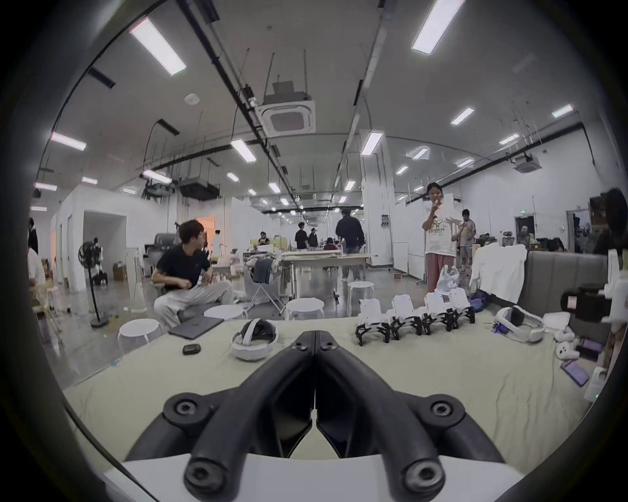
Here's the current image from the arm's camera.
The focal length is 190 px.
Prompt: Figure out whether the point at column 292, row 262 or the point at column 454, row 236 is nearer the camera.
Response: point at column 454, row 236

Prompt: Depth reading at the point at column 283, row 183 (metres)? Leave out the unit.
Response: 8.12

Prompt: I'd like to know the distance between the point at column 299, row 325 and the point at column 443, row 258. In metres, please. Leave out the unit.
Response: 1.62

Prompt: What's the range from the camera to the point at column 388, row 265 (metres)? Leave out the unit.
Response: 5.91

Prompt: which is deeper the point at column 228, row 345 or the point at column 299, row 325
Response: point at column 299, row 325

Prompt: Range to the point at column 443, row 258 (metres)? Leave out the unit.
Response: 1.65

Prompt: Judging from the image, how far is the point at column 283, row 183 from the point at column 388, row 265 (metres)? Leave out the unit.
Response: 5.76

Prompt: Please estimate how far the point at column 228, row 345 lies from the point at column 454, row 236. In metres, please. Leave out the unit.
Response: 2.13

